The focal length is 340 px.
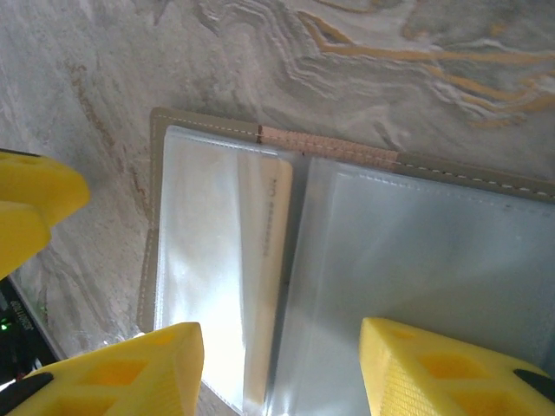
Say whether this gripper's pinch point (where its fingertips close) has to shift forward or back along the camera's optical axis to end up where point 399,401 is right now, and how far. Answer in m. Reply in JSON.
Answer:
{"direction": "back", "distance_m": 0.027}

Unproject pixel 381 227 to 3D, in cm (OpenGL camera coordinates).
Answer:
(2.7, -0.5, -9.0)

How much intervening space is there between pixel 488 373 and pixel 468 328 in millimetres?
19

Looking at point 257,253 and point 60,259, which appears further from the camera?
point 60,259

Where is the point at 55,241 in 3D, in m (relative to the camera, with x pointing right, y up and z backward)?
(-0.167, -0.025, -0.251)

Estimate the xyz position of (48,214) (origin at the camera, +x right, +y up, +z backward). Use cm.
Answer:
(-11.3, -0.3, -16.4)

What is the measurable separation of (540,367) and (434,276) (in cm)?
2.8

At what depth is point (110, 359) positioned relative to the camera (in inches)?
2.81

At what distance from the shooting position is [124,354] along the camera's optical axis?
0.238ft

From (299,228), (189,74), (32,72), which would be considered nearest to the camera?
(299,228)

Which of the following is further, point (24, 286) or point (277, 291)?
point (24, 286)

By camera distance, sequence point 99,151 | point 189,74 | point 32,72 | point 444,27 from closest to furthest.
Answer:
1. point 444,27
2. point 189,74
3. point 99,151
4. point 32,72

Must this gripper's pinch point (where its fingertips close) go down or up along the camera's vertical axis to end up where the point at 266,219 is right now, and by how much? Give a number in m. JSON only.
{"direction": "up", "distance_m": 0.032}

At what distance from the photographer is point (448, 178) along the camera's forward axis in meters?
0.083

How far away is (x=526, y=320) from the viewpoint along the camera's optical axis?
0.074 metres

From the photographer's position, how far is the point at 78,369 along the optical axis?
66 millimetres

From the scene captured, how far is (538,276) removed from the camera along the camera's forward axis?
72mm

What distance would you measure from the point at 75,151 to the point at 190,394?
18.6cm

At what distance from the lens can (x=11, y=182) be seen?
0.513 feet

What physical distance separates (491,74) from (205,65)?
9.7cm

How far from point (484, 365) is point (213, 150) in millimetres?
96

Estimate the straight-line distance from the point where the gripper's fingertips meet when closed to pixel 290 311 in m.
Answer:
0.019

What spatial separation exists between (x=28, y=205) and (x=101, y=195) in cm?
8.2

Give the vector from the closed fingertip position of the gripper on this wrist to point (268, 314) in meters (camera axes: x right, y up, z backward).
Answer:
(-0.005, -0.001, -0.022)

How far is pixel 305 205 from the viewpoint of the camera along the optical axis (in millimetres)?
104

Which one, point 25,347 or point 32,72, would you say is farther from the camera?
point 25,347

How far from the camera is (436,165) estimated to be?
0.276 ft
